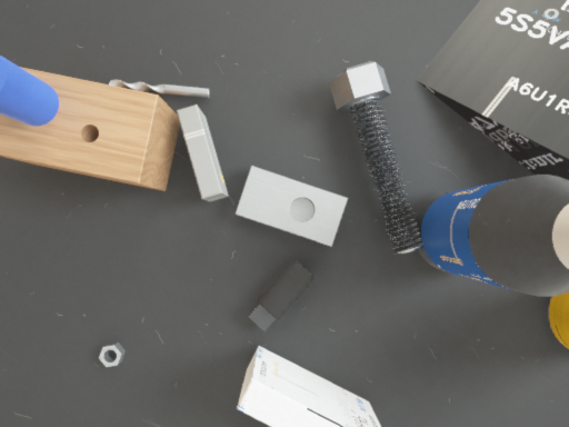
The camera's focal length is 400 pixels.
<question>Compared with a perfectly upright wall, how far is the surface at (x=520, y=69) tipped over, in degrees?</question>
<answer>68°</answer>
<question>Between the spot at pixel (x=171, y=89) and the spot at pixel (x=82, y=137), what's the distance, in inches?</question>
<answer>2.7 inches</answer>
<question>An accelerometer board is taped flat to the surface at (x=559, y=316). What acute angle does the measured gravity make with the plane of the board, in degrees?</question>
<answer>0°</answer>
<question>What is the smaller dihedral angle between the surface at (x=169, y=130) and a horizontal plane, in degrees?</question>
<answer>90°</answer>
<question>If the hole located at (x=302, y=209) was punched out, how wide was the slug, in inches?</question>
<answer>0.6 inches</answer>
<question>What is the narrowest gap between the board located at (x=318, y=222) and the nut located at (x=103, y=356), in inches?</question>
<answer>4.5 inches</answer>
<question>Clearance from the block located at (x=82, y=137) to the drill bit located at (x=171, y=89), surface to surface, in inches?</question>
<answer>0.4 inches</answer>
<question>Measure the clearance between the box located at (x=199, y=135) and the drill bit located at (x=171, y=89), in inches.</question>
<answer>0.5 inches</answer>
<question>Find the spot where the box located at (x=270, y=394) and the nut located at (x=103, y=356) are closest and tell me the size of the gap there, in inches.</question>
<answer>3.2 inches</answer>
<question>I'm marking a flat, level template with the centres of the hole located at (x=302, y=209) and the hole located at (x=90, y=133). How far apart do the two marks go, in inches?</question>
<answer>4.9 inches</answer>
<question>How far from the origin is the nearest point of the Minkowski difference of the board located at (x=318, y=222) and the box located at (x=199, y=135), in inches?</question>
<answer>0.4 inches</answer>
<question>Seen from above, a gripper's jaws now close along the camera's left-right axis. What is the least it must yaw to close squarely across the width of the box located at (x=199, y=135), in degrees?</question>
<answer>19°</answer>
